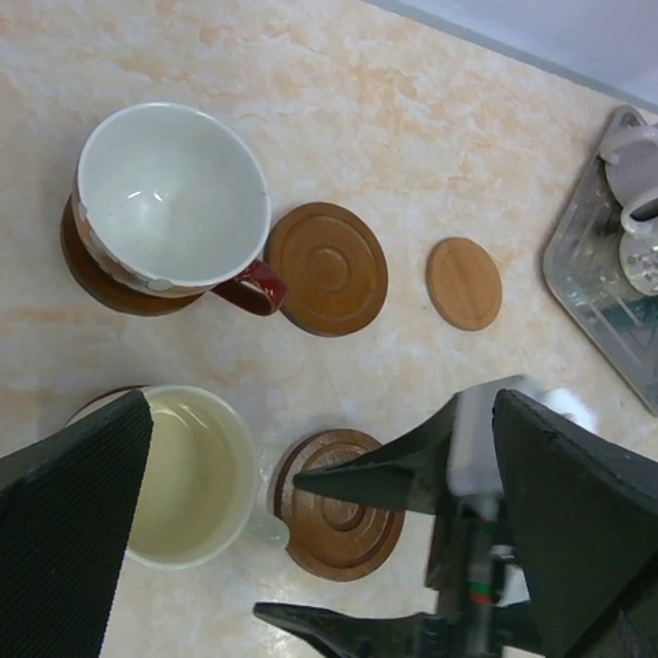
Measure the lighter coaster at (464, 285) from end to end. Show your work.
Physical size ≈ 9.0 cm
Endpoints: (464, 237), (464, 329)
Size in the image = 329 − 237 = 92 px
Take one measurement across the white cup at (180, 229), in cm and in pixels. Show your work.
Physical size ≈ 11.4 cm
Endpoints: (169, 297), (201, 112)
Size in the image = √((201 − 169)² + (297 − 112)²) = 188 px
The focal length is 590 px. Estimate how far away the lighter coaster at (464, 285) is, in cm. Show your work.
Depth = focal length × physical size / size in the image = 590 × 9.0 / 92 = 57.7 cm
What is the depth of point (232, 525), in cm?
31.4
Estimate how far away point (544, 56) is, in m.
0.72
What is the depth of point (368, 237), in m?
0.50
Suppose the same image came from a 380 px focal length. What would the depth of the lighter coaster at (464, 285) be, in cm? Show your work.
Depth = focal length × physical size / size in the image = 380 × 9.0 / 92 = 37.2 cm
